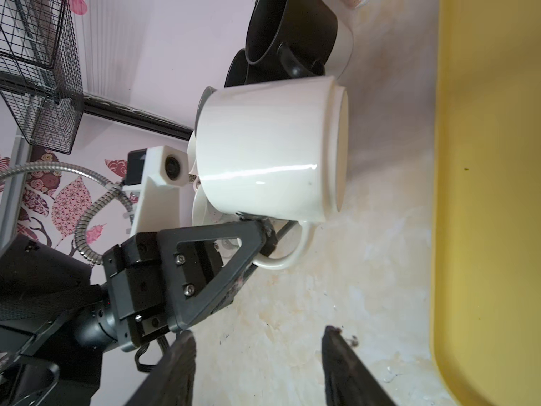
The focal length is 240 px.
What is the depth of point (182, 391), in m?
0.08
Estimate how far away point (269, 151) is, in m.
0.12
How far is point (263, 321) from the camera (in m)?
0.36
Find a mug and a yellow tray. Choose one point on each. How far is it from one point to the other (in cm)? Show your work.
Mug: pixel (298, 42), depth ≈ 24.3 cm
Yellow tray: pixel (520, 308), depth ≈ 14.0 cm
Gap in the image plane ≈ 23.8 cm
Depth gap = 24.3 − 14.0 = 10.3 cm
Total distance = √(gap in the image plane² + depth gap²) = √(23.8² + 10.3²) = 25.9 cm
